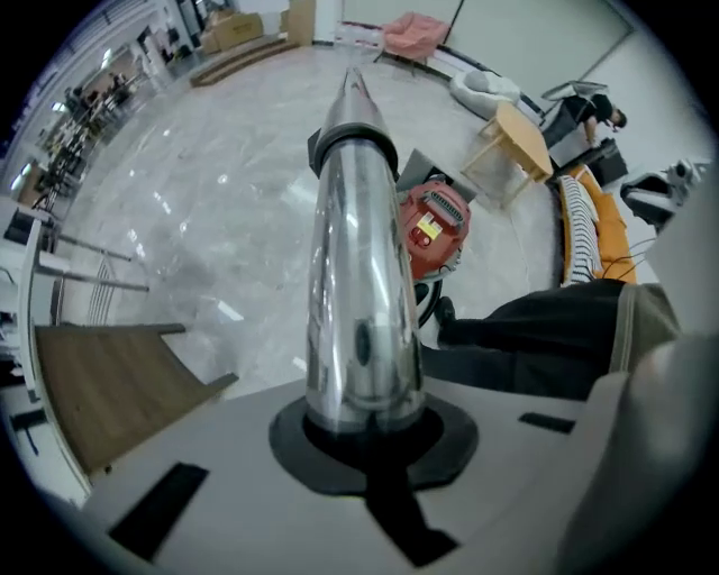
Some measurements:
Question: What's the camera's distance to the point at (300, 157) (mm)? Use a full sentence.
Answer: The distance between the lens and the point at (300, 157) is 845 mm.

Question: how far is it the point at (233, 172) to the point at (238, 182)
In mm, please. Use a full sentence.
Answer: Measured in 3D, the distance from the point at (233, 172) to the point at (238, 182) is 115 mm.

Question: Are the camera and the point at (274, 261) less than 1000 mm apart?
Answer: Yes

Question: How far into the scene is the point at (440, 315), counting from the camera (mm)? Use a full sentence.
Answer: In this image, the depth of the point at (440, 315) is roughly 798 mm.

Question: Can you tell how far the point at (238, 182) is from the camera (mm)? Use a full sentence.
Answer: Judging by eye, the point at (238, 182) is 774 mm from the camera.

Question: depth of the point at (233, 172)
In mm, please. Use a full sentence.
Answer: Relative to the camera, the point at (233, 172) sits at a depth of 776 mm.

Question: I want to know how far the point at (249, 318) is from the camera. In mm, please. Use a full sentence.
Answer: Seen from the camera, the point at (249, 318) lies at a depth of 710 mm.

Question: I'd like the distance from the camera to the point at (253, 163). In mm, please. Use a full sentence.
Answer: In this image, the depth of the point at (253, 163) is roughly 801 mm.

